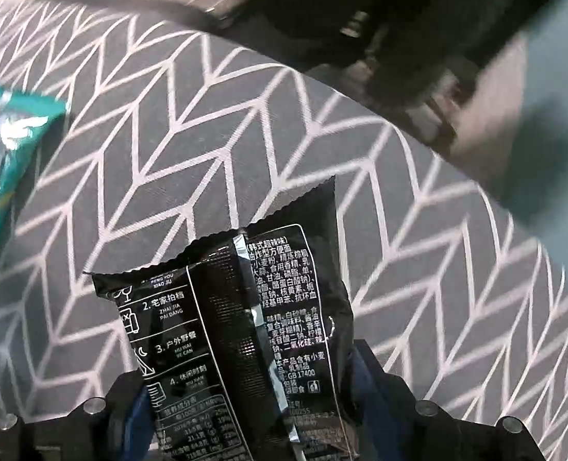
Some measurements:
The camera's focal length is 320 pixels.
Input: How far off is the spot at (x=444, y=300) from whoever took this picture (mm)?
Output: 125 mm.
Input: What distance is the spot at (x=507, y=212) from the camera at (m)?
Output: 0.13 m.
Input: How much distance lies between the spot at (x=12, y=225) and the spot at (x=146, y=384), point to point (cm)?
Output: 12 cm.
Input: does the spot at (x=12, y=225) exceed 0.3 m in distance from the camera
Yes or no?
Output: No.
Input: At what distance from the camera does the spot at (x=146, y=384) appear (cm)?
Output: 8 cm.
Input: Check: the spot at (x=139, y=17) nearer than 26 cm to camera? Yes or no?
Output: Yes.
